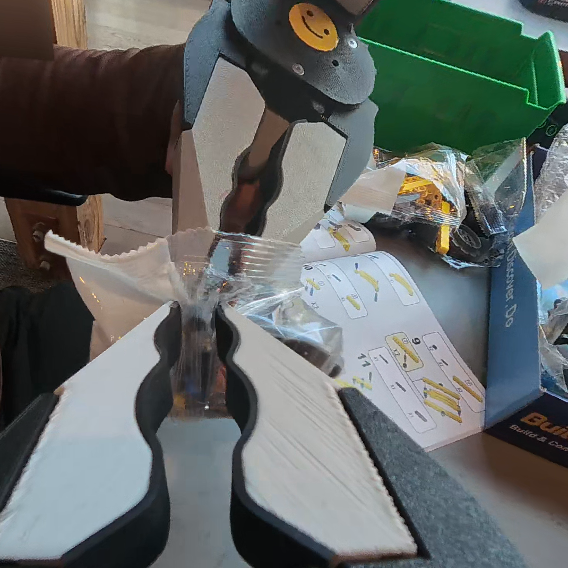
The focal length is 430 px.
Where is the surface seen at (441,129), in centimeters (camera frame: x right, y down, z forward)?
(16.0, -15.6, 53.7)

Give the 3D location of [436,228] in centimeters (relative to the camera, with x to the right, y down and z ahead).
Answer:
(13.2, -4.3, 43.9)

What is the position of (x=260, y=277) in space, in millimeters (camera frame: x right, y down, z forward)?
(-10, -1, 156)

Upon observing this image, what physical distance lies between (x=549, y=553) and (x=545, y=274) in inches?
7.59

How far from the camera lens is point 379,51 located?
49.6 cm

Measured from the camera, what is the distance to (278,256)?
16.2cm

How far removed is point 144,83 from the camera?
303 mm

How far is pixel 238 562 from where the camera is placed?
0.217m

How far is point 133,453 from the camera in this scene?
72mm

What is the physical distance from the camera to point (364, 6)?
0.741 feet

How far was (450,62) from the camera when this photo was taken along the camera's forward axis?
0.677m

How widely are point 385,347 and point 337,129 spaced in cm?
19.9

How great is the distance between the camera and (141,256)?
0.443 feet

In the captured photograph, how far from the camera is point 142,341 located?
0.107m

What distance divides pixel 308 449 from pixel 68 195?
406 mm
